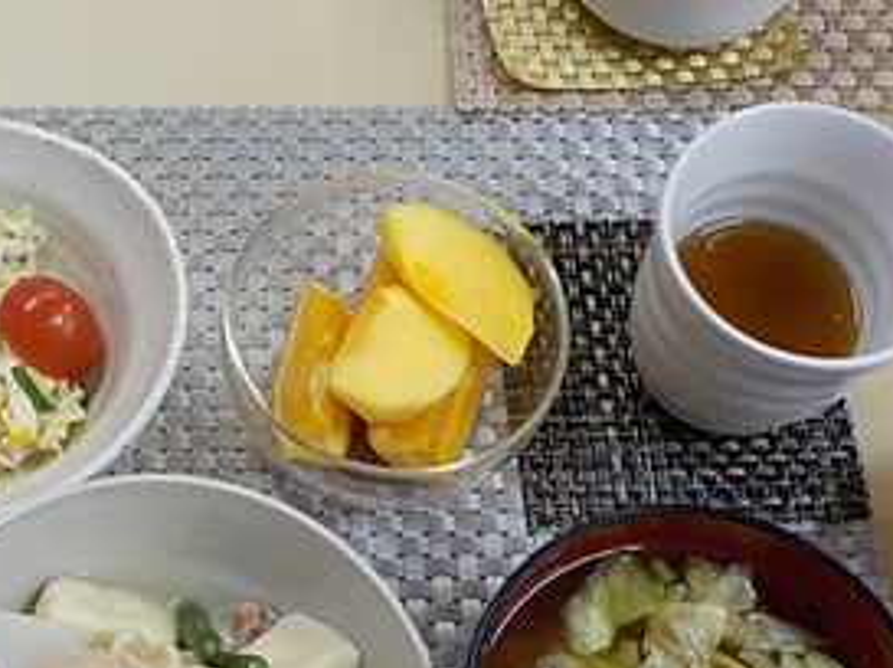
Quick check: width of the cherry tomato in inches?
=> 1.1
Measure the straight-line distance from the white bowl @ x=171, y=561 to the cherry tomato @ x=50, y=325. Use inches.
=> 2.9
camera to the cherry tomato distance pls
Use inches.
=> 23.3
